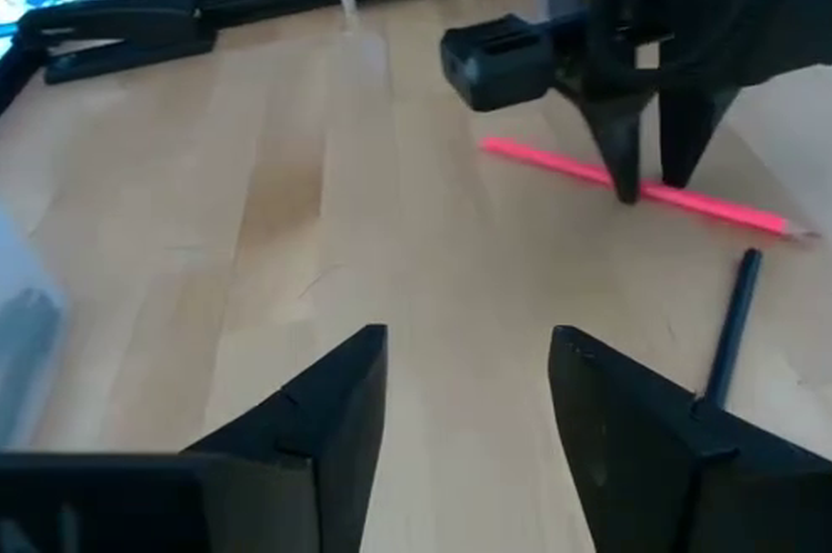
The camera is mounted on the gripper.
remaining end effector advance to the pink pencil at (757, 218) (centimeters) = 14.8
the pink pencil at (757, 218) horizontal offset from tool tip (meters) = 0.145 right
